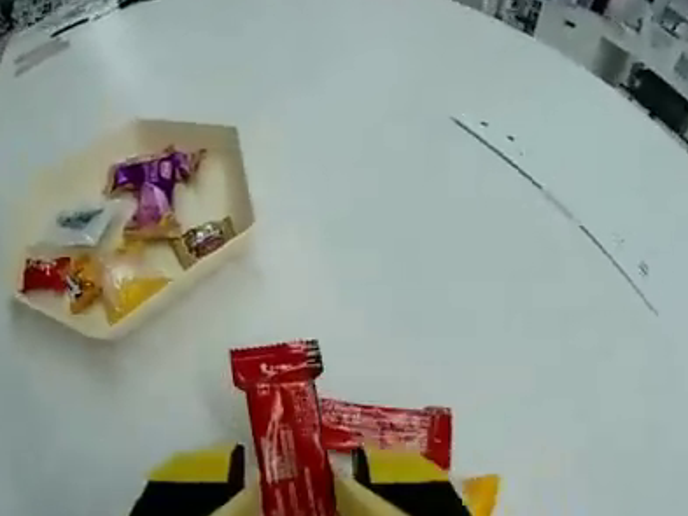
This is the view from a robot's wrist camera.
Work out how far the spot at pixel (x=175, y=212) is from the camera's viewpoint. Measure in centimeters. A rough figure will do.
26 centimetres.
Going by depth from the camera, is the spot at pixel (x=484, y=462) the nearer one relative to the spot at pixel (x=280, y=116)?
Yes.
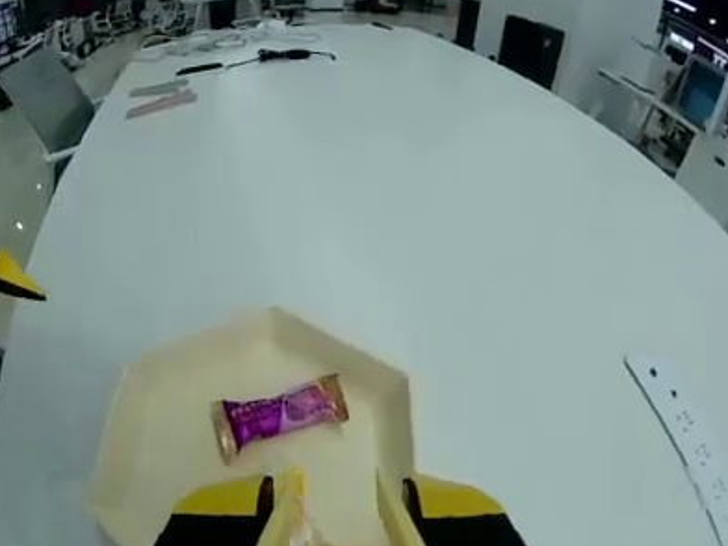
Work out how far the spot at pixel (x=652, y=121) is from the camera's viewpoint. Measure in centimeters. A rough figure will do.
243 centimetres.
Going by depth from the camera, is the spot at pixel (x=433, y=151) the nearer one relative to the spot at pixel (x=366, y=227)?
No.
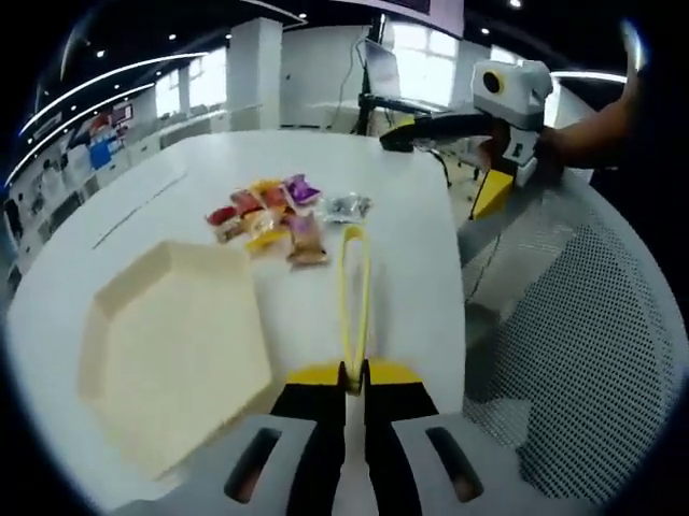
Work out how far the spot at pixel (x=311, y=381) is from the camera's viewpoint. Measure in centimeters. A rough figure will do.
8 centimetres.
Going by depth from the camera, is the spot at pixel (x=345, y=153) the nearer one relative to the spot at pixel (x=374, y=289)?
No.
